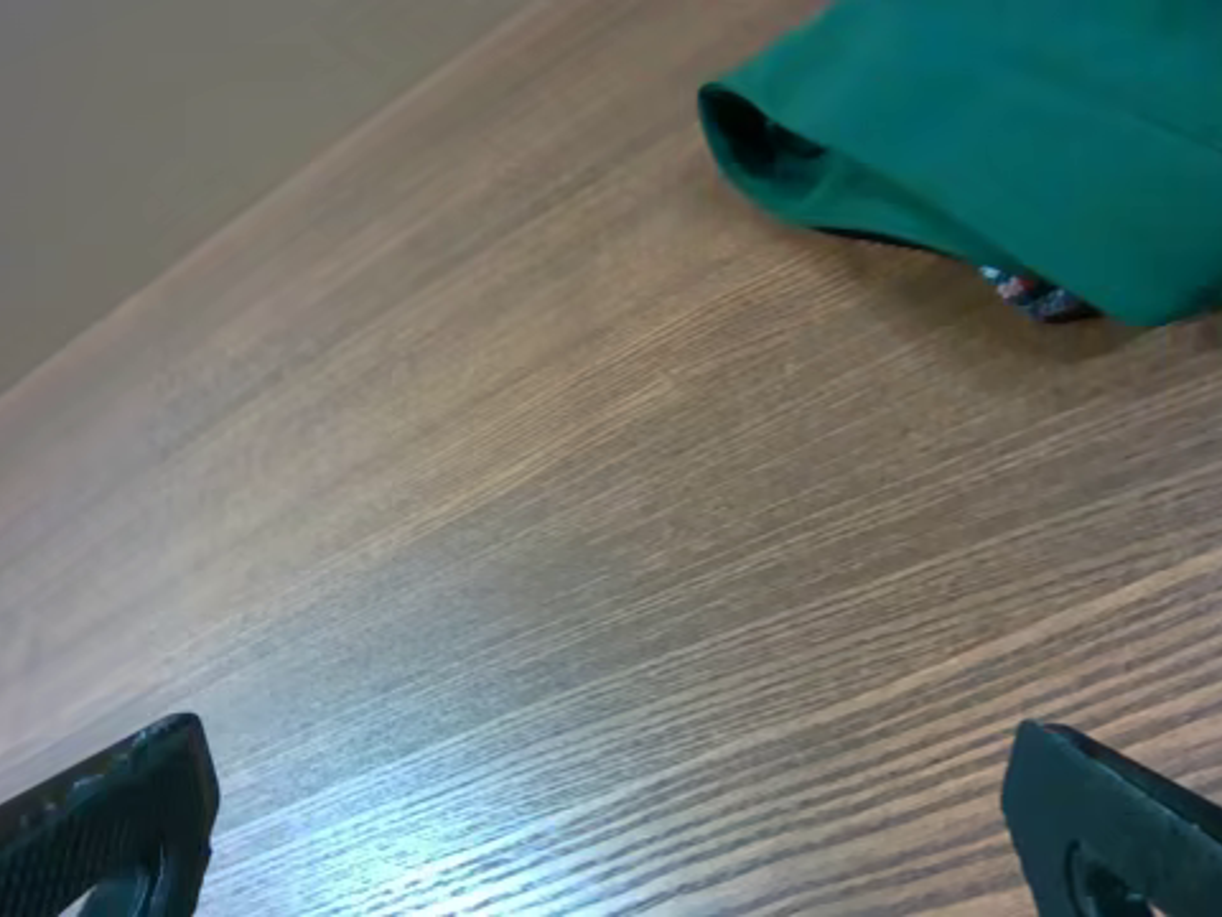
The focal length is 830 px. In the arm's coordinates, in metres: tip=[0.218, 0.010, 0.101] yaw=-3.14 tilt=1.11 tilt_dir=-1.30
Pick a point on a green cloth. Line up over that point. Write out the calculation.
Green cloth: at (1177, 154)
Spot straight below the gripper: (880, 889)
Error right in the picture ≈ 0.101 m
Error up in the picture ≈ 0.136 m
Picture right, in the arm's axes = (cos(yaw), sin(yaw)) = (cos(-3.14), sin(-3.14)) = (-1.000, -0.002)
Picture up, in the arm's axes = (-sin(yaw), cos(yaw)) = (0.002, -1.000)
Move = error right * picture right + error up * picture up = 0.101 * (-1.000, -0.002) + 0.136 * (0.002, -1.000) = (-0.101, -0.136) m
Goal = tip + move = (0.218, 0.010) + (-0.101, -0.136) = (0.117, -0.126) m
Length of the move = sqrt((-0.101)^2 + (-0.136)^2) = 0.169 m
Lined up to begin with (within 0.02 m)? 0.169 >= 0.02, so no
